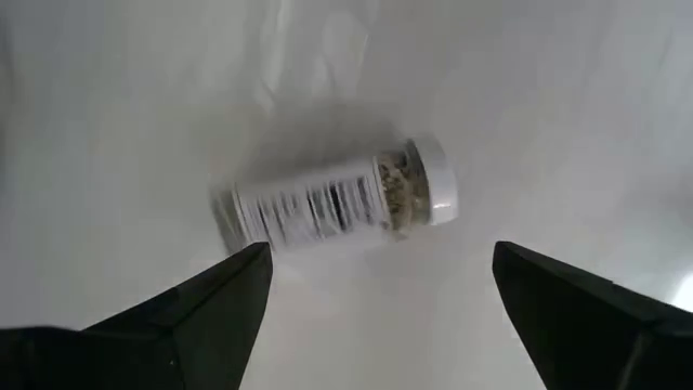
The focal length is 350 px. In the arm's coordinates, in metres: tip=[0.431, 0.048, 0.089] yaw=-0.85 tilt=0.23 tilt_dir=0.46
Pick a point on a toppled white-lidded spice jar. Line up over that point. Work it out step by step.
Toppled white-lidded spice jar: at (337, 203)
Spot straight below the gripper: (371, 224)
Gap right in the image ≈ -0.015 m
Gap up in the image ≈ 0.009 m
Image right, in the arm's axes = (cos(yaw), sin(yaw)) = (cos(-0.85), sin(-0.85)) = (0.660, -0.751)
Image up, in the arm's axes = (-sin(yaw), cos(yaw)) = (0.751, 0.660)
Move = gap right * image right + gap up * image up = -0.015 * (0.660, -0.751) + 0.009 * (0.751, 0.660) = (-0.003, 0.017) m
Target = tip + move = (0.431, 0.048) + (-0.003, 0.017) = (0.428, 0.065) m
Distance to move = sqrt((-0.003)^2 + 0.017^2) = 0.017 m
Lined up before the move (within 0.02 m)? 0.017 < 0.02, so yes
